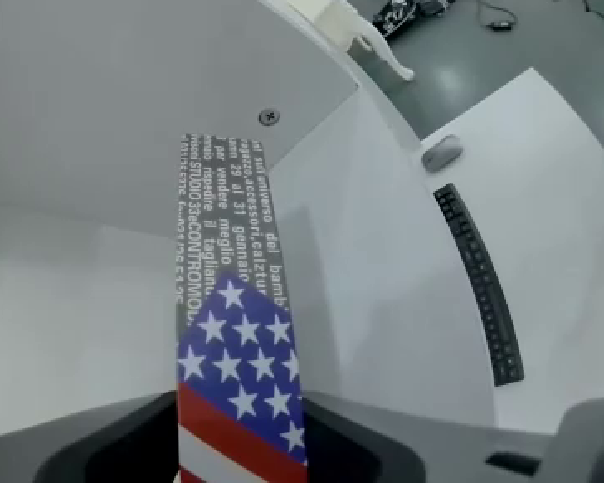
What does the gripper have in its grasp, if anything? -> It is holding a flat-faced item with a printed pattern of stars, stripes and text.
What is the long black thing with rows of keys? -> A computer keyboard
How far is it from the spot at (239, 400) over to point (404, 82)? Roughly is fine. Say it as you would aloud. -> one hundred ninety-nine centimetres
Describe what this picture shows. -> A dark gripper holds a printed item in front of pale panels, with a white surface carrying a keyboard and mouse off to the right.
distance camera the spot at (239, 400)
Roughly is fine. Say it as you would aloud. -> seven centimetres
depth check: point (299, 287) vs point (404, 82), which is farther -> point (404, 82)
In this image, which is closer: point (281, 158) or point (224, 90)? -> point (224, 90)
